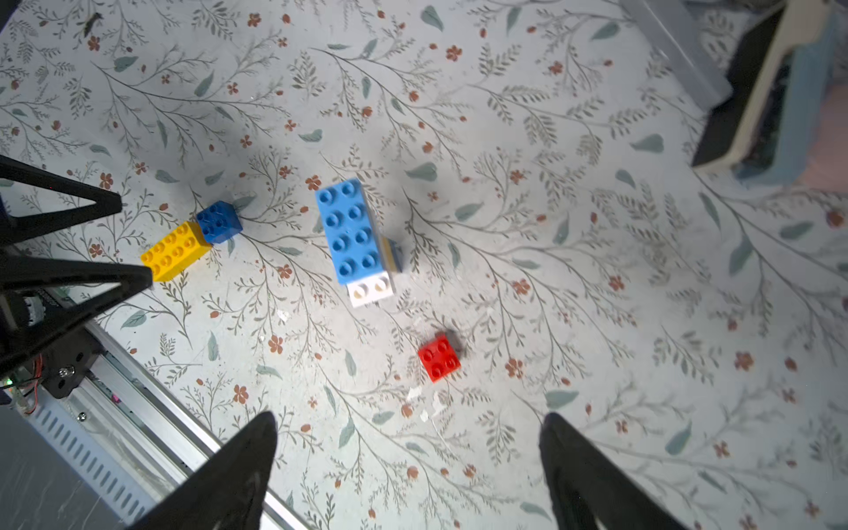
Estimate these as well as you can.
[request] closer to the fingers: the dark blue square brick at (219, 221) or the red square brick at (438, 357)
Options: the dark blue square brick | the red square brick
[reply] the red square brick
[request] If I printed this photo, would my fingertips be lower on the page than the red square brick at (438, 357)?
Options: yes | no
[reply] yes
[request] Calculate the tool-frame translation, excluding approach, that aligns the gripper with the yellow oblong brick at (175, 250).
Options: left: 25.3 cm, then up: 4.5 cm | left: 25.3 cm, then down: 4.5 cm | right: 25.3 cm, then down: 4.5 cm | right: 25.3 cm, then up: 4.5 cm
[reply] left: 25.3 cm, then down: 4.5 cm
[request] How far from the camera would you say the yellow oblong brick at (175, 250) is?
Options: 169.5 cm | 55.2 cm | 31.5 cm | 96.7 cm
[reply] 31.5 cm
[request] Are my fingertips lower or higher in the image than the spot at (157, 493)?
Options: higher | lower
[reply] higher
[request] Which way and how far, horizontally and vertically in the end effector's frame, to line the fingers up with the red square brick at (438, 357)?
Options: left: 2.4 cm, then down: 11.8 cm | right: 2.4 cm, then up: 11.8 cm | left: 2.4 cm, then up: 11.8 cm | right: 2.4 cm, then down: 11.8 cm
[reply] right: 2.4 cm, then down: 11.8 cm
